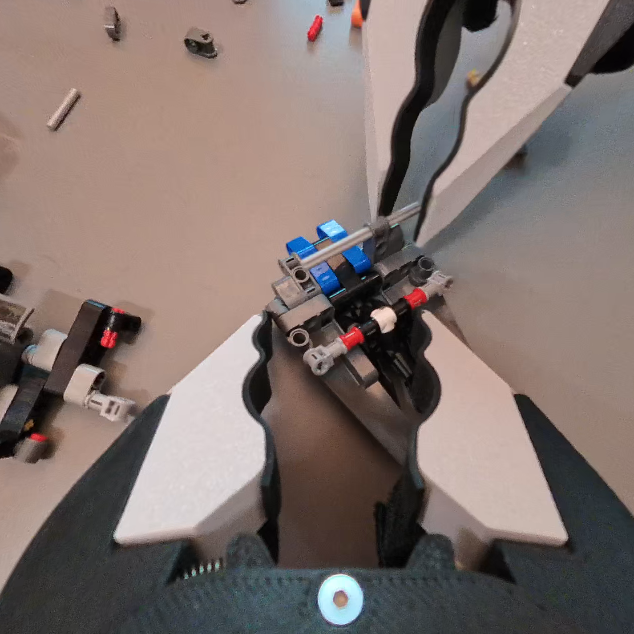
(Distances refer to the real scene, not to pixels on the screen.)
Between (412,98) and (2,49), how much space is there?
0.211 m

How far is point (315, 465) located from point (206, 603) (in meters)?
0.101

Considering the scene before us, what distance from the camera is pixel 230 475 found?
0.227 ft

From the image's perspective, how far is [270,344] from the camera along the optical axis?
5.01 inches

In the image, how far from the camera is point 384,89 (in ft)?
0.409

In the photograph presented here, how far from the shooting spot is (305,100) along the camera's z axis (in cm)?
20.5

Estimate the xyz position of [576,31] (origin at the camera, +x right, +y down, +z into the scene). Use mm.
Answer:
(68, -72, 95)

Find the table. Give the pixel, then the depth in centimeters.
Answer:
(193, 183), 18.5 centimeters

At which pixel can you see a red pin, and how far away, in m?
(315,28), 0.215 m

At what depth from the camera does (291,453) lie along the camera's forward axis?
145 millimetres

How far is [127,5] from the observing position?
219 mm

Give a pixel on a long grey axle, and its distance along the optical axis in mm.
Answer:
(350,243), 142 mm

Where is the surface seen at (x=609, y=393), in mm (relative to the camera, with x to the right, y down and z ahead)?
(141, 38, 158)

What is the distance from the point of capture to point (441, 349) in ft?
0.342

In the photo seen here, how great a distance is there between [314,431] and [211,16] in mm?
230

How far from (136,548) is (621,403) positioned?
7.91 inches

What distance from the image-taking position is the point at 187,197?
0.599 feet
